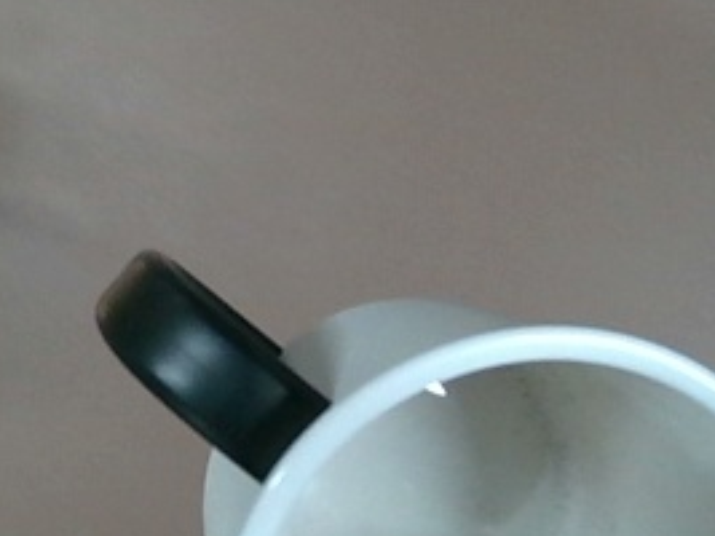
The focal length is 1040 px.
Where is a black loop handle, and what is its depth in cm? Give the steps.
Location: (218, 371)
Endpoints: (167, 406), (242, 319)
Apparent size = √((242 − 167)² + (406 − 319)²) = 115 px
True size ≈ 1.7 cm
Depth = focal length × true size / apparent size = 1040 × 1.7 / 115 = 15.4 cm
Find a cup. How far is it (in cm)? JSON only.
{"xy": [550, 518], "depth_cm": 22.5}
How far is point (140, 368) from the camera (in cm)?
15.7
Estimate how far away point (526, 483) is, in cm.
22.9
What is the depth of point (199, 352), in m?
0.155
